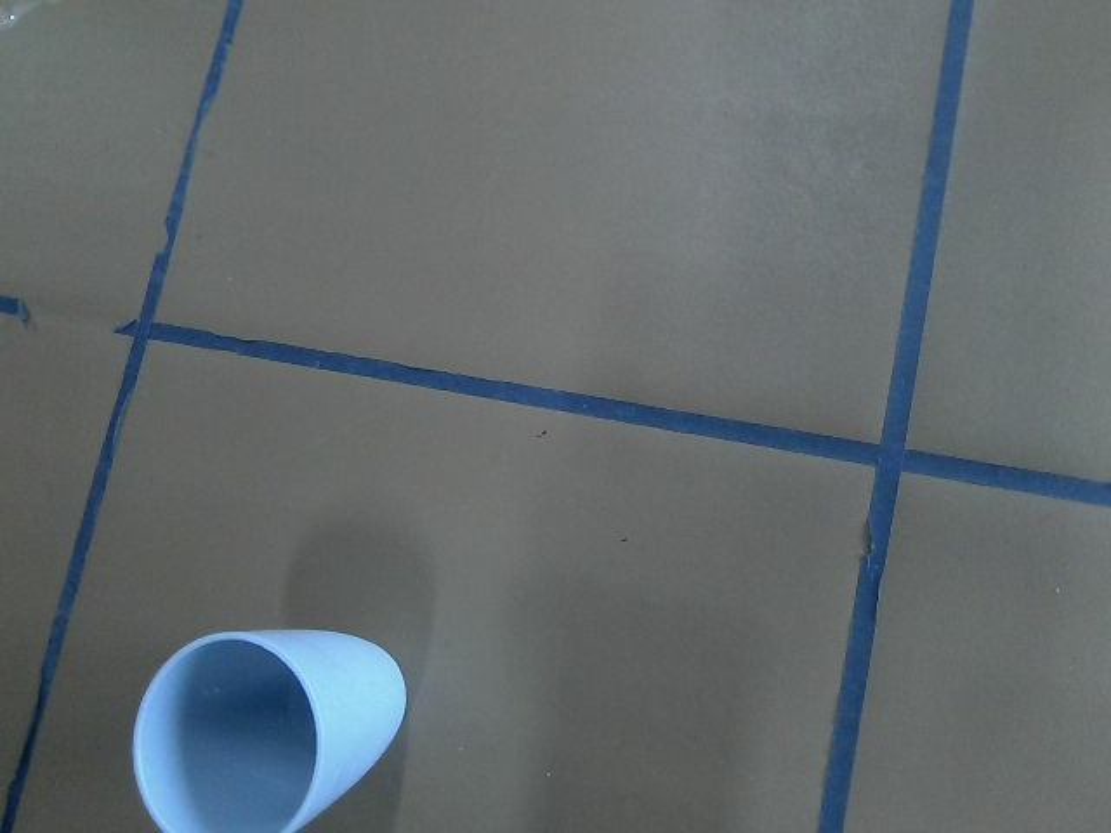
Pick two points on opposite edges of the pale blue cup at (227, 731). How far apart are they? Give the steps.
Real size ≈ 10.7 cm
Endpoints: (134, 731), (396, 731)
Size in pixels = 396 − 134 = 262 px
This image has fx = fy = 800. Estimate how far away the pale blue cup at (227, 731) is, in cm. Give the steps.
Distance from the camera = focal length × real size ÷ size in pixels = 800 × 10.7 ÷ 262 = 32.7 cm
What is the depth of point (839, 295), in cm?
37.1
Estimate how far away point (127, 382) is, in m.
0.447
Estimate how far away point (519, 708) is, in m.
0.371
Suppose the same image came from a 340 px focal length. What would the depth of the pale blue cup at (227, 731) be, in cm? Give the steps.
Distance from the camera = focal length × real size ÷ size in pixels = 340 × 10.7 ÷ 262 = 13.9 cm
